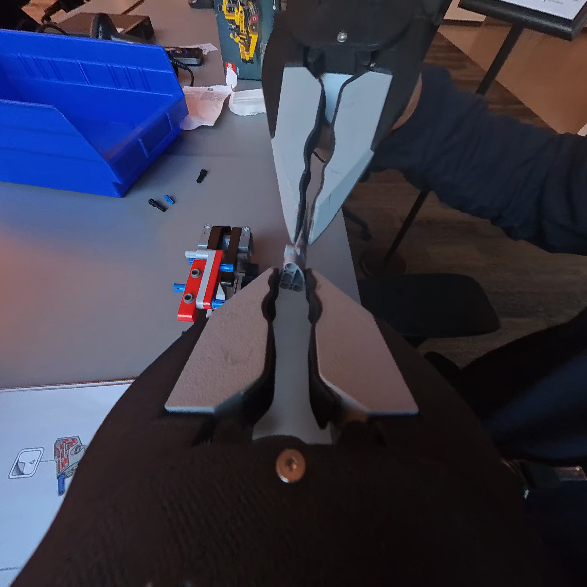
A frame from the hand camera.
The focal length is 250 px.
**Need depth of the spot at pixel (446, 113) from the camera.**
23.3 cm

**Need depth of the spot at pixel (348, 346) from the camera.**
8.3 cm

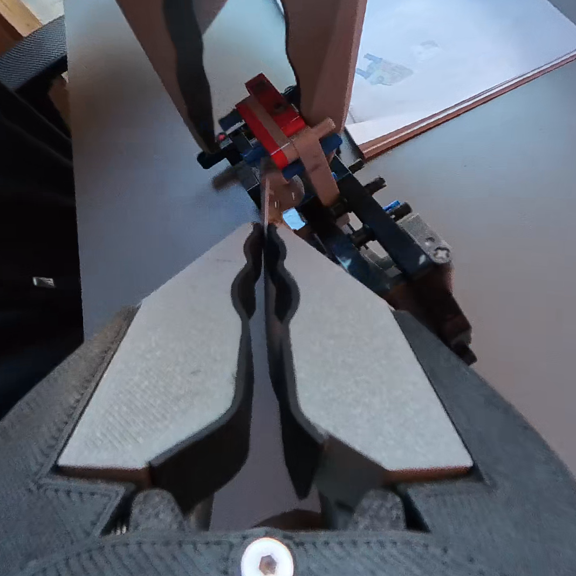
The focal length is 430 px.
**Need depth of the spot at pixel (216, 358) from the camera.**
8.3 cm

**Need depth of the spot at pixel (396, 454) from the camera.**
6.9 cm

